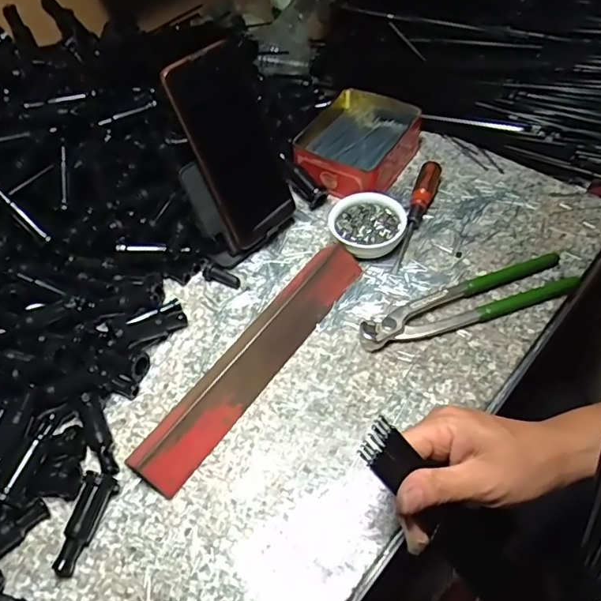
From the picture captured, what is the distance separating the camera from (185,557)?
36.2cm

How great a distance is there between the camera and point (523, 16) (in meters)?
0.603

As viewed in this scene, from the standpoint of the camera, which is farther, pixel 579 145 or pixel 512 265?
pixel 579 145

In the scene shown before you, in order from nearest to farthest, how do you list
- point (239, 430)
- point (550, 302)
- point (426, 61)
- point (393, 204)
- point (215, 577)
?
point (215, 577), point (239, 430), point (550, 302), point (393, 204), point (426, 61)

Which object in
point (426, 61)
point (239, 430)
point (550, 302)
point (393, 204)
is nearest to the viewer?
point (239, 430)

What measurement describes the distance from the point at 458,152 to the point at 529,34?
0.147 meters

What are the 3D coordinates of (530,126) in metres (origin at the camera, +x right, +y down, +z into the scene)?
(0.256, -0.193, 0.590)

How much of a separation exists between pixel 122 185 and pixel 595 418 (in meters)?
0.449

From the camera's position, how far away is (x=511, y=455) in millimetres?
315

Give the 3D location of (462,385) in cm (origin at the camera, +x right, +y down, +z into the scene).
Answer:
(13.1, 6.9, 42.6)

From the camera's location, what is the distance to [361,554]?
13.96 inches

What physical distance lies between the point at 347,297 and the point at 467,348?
115 millimetres

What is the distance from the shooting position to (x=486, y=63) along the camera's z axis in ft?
1.965

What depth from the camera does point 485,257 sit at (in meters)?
0.507

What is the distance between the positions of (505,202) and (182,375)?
1.201 feet

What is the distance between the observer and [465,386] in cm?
42.5

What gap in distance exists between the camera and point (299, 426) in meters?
0.413

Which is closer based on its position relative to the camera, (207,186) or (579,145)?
(207,186)

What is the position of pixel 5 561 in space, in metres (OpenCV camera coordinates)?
(-0.207, 0.183, 0.369)

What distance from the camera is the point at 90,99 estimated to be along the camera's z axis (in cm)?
51.7

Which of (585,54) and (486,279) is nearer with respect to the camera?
(486,279)

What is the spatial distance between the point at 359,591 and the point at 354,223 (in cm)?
32.6
